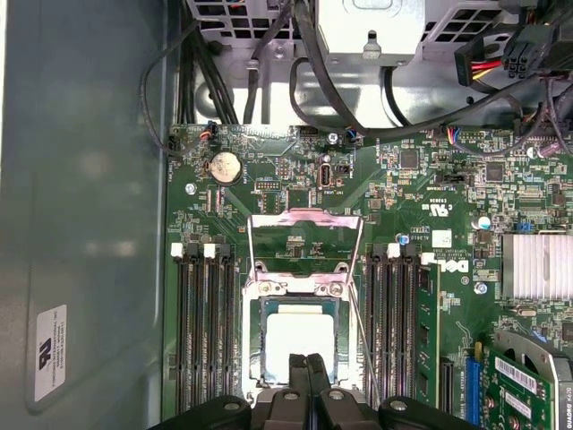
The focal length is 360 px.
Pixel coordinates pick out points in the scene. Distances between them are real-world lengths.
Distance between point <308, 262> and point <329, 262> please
The distance is about 1.4 cm.

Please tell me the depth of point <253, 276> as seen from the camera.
About 23.1 cm.

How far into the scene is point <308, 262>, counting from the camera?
23.6 cm from the camera.

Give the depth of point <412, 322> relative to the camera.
The depth is 23.1 cm.

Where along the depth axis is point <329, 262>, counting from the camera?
The camera is 23.6 cm from point <329, 262>.

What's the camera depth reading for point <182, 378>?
I'd estimate 23.2 cm.

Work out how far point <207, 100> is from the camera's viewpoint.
Its depth is about 25.6 cm.

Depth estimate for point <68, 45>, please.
Depth: 13.2 cm.

